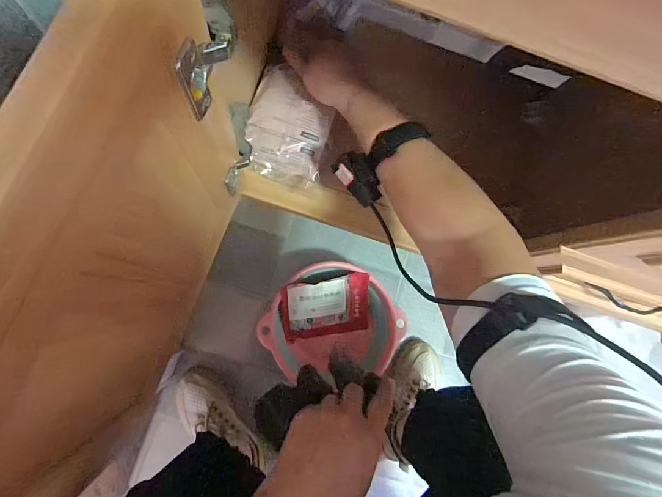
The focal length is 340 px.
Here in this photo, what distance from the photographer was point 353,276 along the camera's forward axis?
29.72 inches

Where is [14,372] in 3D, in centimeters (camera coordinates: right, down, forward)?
(-14.2, 5.6, 14.6)

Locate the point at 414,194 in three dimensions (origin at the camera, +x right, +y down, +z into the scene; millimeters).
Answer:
(85, -55, 358)

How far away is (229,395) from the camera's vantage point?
2.382ft

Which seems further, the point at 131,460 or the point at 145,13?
the point at 131,460

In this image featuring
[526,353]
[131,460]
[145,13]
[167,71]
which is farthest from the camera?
[131,460]

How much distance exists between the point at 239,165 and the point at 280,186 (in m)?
0.101

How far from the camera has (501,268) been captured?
311 millimetres

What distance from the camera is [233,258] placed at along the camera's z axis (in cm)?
80.7

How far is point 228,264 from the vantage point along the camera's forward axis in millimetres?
802

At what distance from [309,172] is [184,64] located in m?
0.292

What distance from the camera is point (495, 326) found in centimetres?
26.9

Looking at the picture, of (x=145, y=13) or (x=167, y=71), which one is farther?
(x=167, y=71)

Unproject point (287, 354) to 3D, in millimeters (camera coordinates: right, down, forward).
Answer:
(-95, 228, 737)

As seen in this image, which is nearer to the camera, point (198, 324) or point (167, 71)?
point (167, 71)

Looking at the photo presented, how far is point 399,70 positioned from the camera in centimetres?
42.9

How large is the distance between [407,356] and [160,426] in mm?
553

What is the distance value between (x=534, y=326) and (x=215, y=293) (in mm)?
671

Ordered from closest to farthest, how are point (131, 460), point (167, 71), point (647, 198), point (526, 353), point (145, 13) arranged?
1. point (145, 13)
2. point (167, 71)
3. point (526, 353)
4. point (647, 198)
5. point (131, 460)

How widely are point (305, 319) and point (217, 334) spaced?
211 millimetres

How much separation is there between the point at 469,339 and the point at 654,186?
18.4cm

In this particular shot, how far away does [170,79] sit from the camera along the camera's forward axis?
18.1cm

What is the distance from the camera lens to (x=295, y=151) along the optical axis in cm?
46.9
